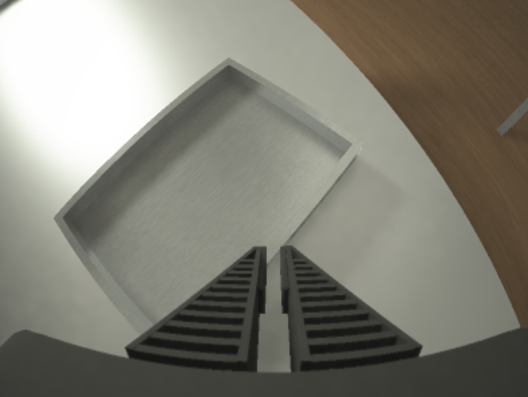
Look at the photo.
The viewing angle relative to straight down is 21°.
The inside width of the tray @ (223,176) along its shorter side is 0.131 m.
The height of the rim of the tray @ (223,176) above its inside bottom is 0.016 m.
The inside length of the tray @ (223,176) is 0.193 m.
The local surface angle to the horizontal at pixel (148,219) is 0°.
